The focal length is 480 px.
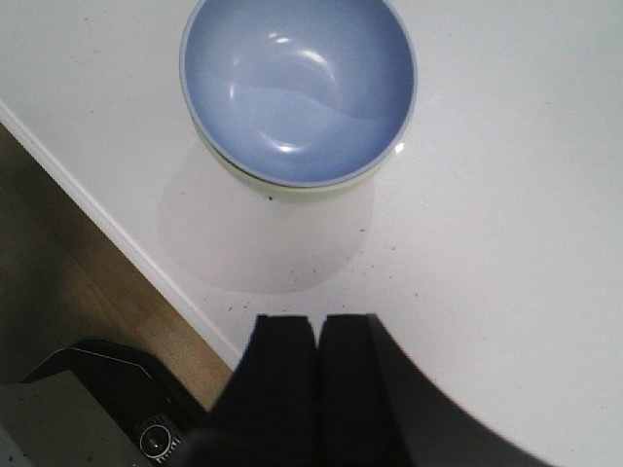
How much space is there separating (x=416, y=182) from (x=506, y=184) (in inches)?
2.50

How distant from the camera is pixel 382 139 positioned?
0.951ft

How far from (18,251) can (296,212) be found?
3.040ft

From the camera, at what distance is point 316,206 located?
322 millimetres

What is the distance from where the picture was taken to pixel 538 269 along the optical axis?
315mm

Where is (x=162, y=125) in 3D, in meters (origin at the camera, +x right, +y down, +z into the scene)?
(-0.103, -0.068, 0.340)

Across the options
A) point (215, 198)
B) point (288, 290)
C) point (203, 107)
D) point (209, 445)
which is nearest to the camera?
point (209, 445)

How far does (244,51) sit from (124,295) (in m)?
0.809

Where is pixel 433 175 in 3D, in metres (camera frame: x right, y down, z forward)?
(0.088, -0.033, 0.336)

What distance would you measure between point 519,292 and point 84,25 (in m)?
0.367

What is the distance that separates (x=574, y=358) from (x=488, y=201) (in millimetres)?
111

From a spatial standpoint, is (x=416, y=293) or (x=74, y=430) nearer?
(x=416, y=293)

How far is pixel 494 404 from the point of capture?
0.927ft

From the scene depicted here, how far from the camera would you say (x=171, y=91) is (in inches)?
13.79

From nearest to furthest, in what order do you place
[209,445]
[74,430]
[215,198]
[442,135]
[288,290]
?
[209,445], [288,290], [215,198], [442,135], [74,430]

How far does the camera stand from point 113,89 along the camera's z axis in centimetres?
34.8

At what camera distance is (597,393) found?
0.288 meters

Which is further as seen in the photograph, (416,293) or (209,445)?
(416,293)

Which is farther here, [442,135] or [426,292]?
[442,135]

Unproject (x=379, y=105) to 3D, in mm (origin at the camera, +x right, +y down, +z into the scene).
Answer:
(45, -75, 308)

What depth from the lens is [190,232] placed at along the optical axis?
1.022 feet

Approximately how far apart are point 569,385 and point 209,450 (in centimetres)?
28.5

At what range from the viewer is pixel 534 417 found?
28.1 centimetres
